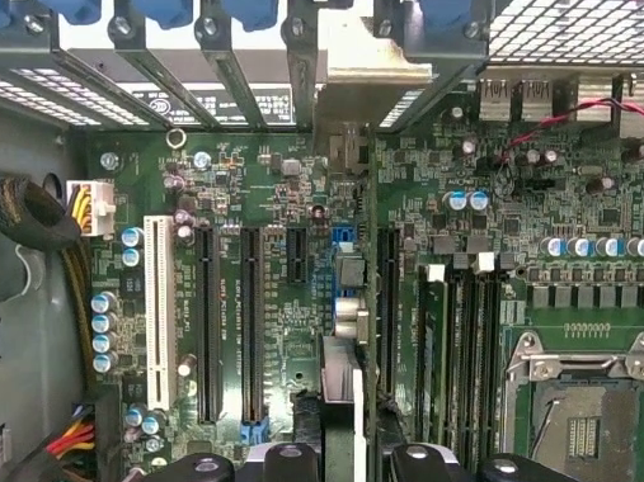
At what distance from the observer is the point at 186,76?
0.476 ft

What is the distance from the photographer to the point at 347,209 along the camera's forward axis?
22.9cm

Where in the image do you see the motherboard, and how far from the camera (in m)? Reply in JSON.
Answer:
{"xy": [545, 199], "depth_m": 0.231}

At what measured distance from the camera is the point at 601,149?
0.754 feet

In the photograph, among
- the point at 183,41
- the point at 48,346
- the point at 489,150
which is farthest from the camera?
the point at 489,150

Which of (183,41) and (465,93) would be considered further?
(465,93)

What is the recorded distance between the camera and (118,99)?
0.550ft

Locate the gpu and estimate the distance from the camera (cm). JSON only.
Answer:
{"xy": [342, 453], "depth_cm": 13.1}

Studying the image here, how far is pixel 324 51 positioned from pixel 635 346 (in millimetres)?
208

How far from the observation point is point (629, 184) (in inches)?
9.11

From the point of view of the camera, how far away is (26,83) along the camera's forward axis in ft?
0.467

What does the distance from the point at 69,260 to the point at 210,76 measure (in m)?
0.116

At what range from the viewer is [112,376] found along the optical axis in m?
0.227

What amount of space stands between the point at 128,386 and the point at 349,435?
13.5 centimetres

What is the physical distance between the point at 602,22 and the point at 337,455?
0.148m

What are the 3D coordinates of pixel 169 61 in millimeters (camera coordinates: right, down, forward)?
(-40, -47, 131)

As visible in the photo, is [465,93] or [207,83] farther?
[465,93]

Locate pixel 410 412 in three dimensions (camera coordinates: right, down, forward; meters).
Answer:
(0.042, 0.081, 0.232)

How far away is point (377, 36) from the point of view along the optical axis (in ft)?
0.393
